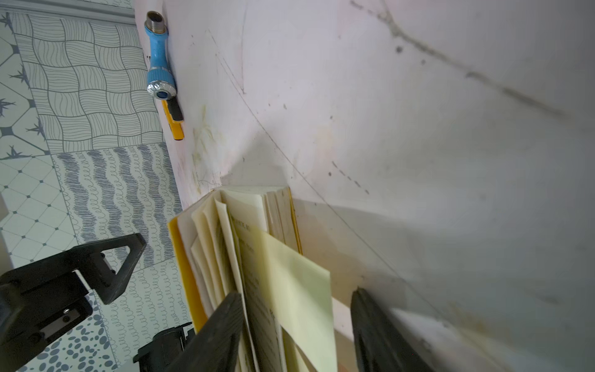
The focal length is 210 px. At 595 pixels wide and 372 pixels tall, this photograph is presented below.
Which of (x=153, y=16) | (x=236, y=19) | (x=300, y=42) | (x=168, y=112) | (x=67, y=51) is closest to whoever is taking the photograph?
(x=300, y=42)

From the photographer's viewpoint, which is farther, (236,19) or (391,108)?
(236,19)

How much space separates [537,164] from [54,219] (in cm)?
84.0

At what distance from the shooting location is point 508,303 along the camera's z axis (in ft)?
0.18

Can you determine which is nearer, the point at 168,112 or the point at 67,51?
the point at 168,112

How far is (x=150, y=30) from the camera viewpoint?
28.5 centimetres

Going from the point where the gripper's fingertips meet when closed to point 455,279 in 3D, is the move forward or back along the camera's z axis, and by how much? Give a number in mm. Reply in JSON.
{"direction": "back", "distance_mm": 32}

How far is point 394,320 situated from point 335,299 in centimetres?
3.5

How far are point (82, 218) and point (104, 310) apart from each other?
0.26 metres

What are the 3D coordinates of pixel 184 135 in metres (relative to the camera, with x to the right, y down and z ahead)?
(-0.191, -0.077, 0.364)

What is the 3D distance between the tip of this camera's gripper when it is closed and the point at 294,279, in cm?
1.9

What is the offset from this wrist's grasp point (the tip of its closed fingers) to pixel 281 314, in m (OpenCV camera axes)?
(-0.009, 0.028, 0.038)

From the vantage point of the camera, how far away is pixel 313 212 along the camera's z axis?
0.372ft

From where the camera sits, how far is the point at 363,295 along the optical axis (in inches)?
3.43

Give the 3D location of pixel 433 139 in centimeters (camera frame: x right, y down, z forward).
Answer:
(4.0, -1.2, 6.0)

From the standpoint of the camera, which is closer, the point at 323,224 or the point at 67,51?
the point at 323,224

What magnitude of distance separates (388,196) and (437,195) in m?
0.02

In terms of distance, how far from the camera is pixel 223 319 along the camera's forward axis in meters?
0.07

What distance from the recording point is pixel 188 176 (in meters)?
0.43

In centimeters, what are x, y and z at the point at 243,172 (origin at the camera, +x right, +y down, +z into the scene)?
(-4.5, -0.8, 18.2)

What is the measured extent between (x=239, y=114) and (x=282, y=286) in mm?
120

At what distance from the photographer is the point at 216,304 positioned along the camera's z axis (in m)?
0.14

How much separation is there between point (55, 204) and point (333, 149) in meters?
0.78

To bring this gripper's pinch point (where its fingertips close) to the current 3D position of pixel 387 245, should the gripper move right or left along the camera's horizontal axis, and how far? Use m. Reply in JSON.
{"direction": "right", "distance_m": 0.035}

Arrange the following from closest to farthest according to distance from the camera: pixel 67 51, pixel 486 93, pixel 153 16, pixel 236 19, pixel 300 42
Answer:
pixel 486 93, pixel 300 42, pixel 236 19, pixel 153 16, pixel 67 51

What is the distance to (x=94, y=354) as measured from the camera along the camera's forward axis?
60.6 centimetres

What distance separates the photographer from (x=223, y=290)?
0.481 ft
